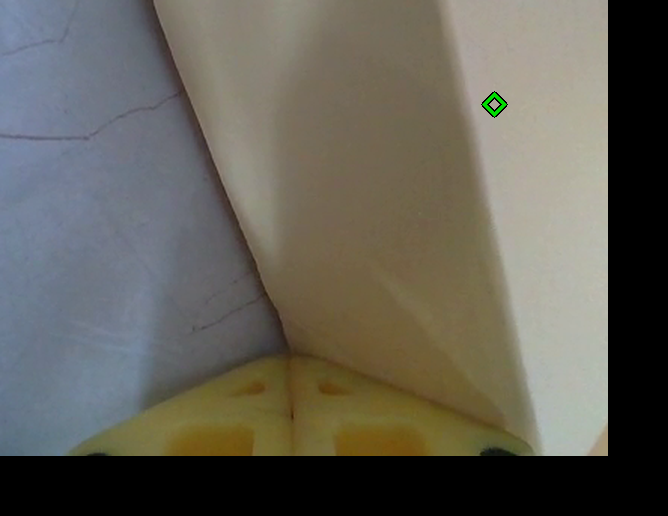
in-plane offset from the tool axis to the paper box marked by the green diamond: 2.1 centimetres right; 5.1 centimetres up.
